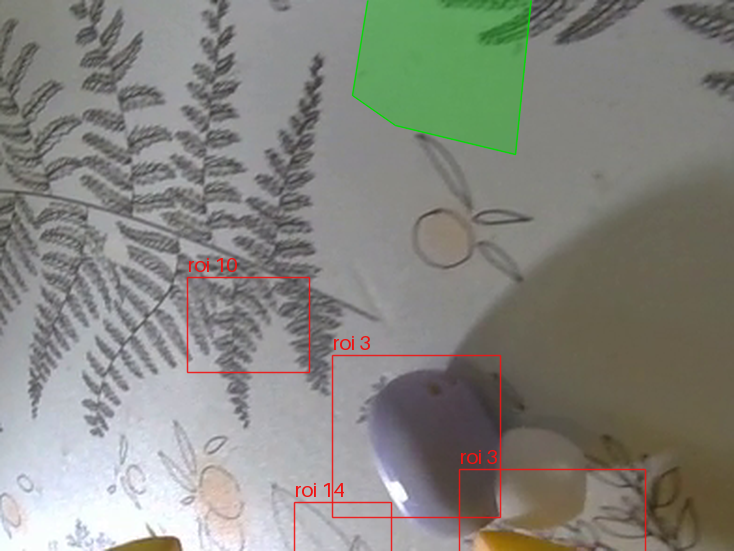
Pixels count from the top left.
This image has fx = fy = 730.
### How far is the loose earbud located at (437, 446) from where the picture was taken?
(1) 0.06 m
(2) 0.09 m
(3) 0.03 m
2

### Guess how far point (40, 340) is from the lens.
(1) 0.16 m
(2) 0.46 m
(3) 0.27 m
1

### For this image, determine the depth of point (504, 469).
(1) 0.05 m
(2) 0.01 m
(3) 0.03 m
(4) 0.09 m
4

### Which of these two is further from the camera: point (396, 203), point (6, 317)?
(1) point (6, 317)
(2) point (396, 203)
1

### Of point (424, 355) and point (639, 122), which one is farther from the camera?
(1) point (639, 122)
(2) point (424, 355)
2

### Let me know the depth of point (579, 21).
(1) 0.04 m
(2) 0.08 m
2

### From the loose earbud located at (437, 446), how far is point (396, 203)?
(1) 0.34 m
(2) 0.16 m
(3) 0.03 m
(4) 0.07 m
3

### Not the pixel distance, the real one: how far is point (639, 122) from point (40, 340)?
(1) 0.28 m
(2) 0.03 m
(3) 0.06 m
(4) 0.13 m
4

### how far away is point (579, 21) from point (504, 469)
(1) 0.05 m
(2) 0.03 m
1

